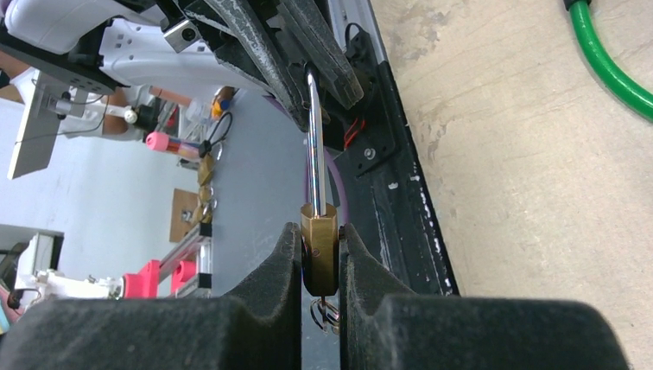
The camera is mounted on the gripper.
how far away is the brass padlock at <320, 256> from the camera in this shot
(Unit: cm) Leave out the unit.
10.5
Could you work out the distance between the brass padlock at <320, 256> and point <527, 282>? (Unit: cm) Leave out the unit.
24.1
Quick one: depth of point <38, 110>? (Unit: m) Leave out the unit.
1.024
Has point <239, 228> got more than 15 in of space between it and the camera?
yes
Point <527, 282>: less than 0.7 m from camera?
yes
